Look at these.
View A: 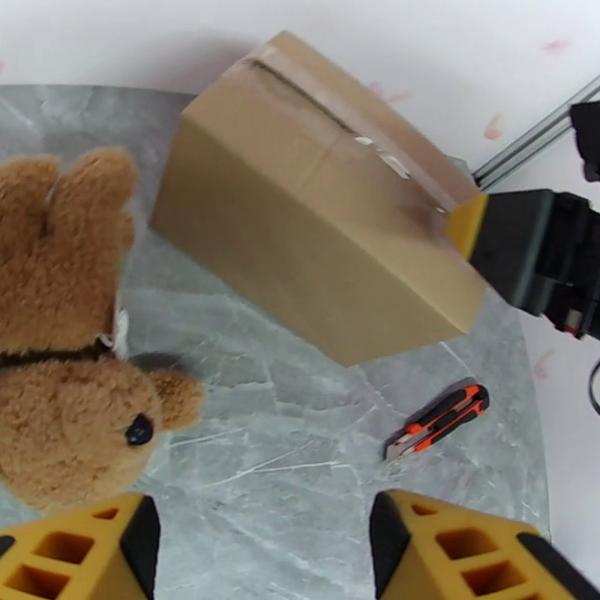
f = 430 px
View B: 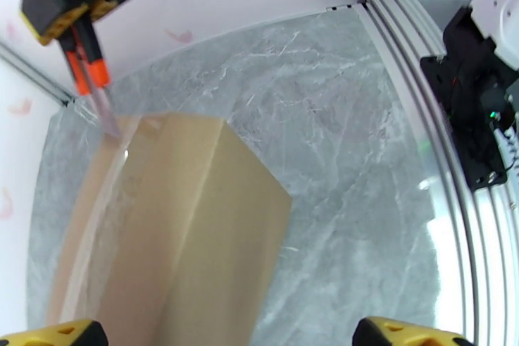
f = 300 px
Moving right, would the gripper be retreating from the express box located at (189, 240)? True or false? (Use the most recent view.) true
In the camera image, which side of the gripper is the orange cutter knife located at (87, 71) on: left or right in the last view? left
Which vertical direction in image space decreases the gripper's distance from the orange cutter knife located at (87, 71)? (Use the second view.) up
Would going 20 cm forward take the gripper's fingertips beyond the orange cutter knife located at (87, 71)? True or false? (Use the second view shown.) true
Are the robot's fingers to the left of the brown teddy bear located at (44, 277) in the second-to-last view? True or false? false
